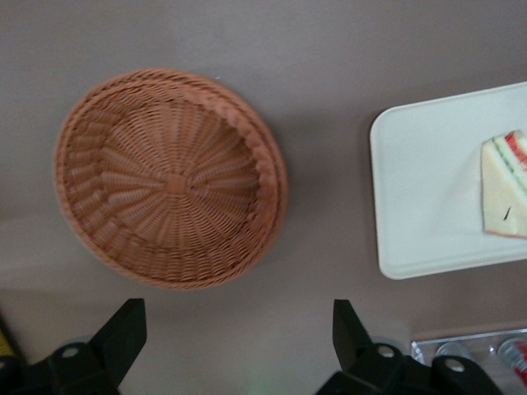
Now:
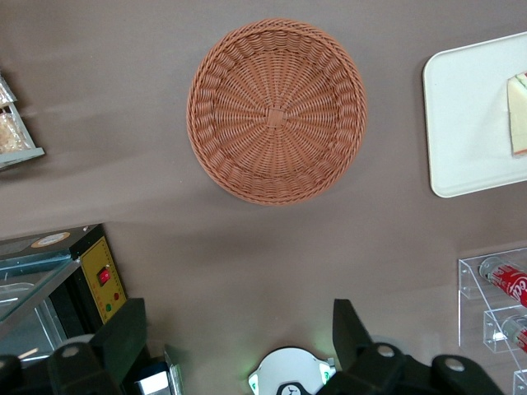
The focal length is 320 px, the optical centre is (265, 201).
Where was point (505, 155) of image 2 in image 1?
[474, 232]
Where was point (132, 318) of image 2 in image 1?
on the gripper
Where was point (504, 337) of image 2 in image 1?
out of view
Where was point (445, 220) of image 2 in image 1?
[397, 300]
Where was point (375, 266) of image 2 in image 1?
[313, 344]
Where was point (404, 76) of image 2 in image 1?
[346, 134]
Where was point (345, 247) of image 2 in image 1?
[276, 324]
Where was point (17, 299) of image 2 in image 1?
out of view
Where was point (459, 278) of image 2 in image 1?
hidden
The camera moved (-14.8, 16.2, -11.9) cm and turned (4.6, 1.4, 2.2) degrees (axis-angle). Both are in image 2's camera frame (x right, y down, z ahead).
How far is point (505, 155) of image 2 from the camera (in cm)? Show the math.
In image 1: (474, 232)
Lens distortion: small
Corrected for the turn = (474, 232) rotated by (-4.6, -1.4, -2.2) degrees = (467, 250)
Parallax in y = 250 - 155 = 95 px
Pixels from centre = 250 - 201 = 49 px
Depth = (focal length * move down - pixels from centre * move ahead) / parallax = (320 * 16.2 - 49 * (-11.9)) / 95 = (5184 - (-583.1)) / 95 = 5767.1 / 95 = 60.7 cm
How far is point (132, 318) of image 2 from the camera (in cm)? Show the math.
In image 1: it moves with the camera, so can't triangulate
Estimated depth: about 13.4 cm
